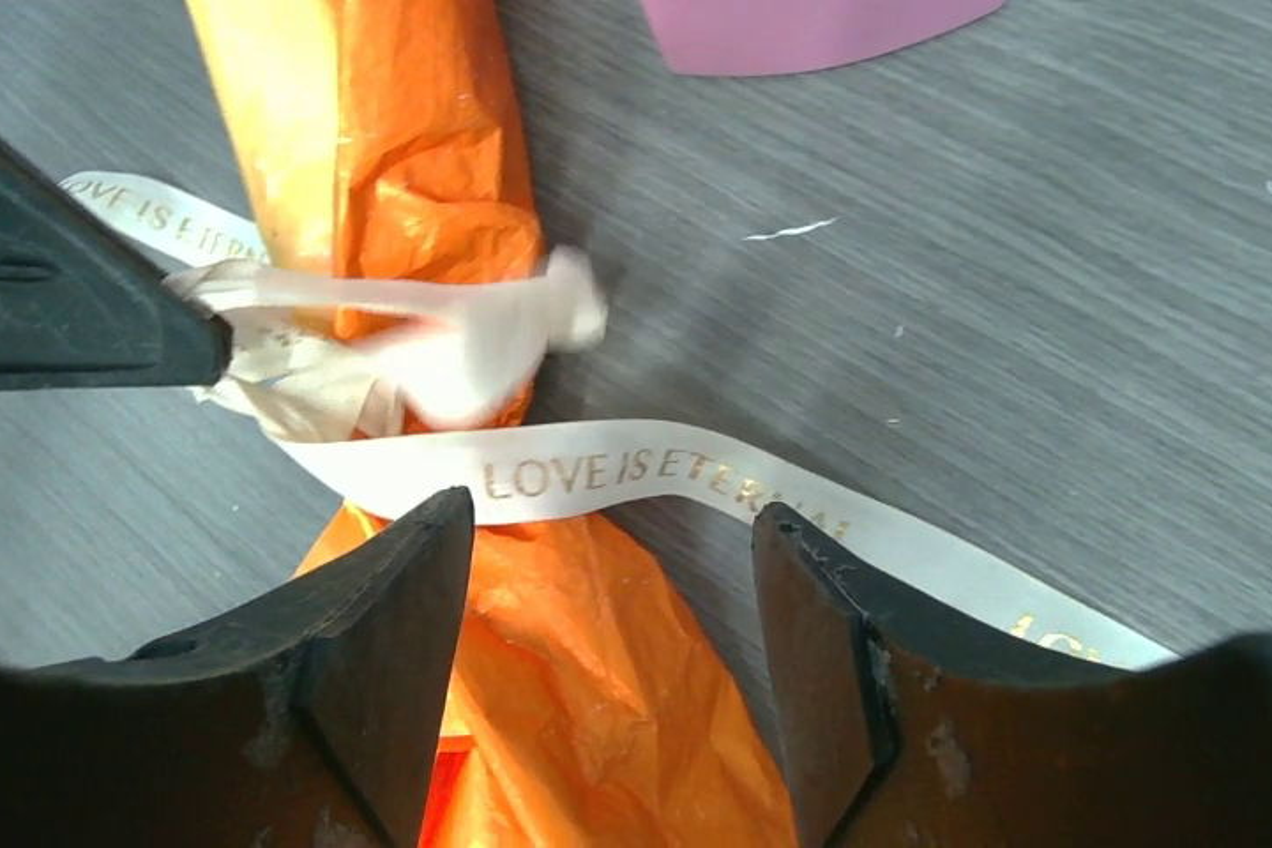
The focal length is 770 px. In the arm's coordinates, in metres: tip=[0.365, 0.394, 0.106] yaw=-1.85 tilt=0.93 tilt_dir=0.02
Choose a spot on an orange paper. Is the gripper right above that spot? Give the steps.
Orange paper: at (601, 751)
Where the gripper would land: (718, 480)
Offset right in the picture ≈ -0.013 m
Offset up in the picture ≈ -0.061 m
Picture right, in the arm's axes = (cos(yaw), sin(yaw)) = (cos(-1.85), sin(-1.85)) = (-0.276, -0.961)
Picture up, in the arm's axes = (-sin(yaw), cos(yaw)) = (0.961, -0.276)
Move = offset right × picture right + offset up × picture up = -0.013 × (-0.276, -0.961) + (-0.061) × (0.961, -0.276) = (-0.055, 0.029) m
Target = tip + move = (0.365, 0.394) + (-0.055, 0.029) = (0.310, 0.423) m
Length of the move = √((-0.055)² + 0.029²) = 0.062 m
Lined up (within 0.02 m)? 0.062 ≥ 0.02, so no
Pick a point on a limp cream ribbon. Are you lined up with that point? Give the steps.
Limp cream ribbon: at (315, 387)
Where the gripper would land: (718, 480)
Offset right in the picture ≈ -0.082 m
Offset up in the picture ≈ 0.025 m
Picture right, in the arm's axes = (cos(yaw), sin(yaw)) = (cos(-1.85), sin(-1.85)) = (-0.276, -0.961)
Picture up, in the arm's axes = (-sin(yaw), cos(yaw)) = (0.961, -0.276)
Move = offset right × picture right + offset up × picture up = -0.082 × (-0.276, -0.961) + 0.025 × (0.961, -0.276) = (0.047, 0.072) m
Target = tip + move = (0.365, 0.394) + (0.047, 0.072) = (0.412, 0.466) m
Length of the move = √(0.047² + 0.072²) = 0.086 m
Lined up (within 0.02 m)? 0.086 ≥ 0.02, so no
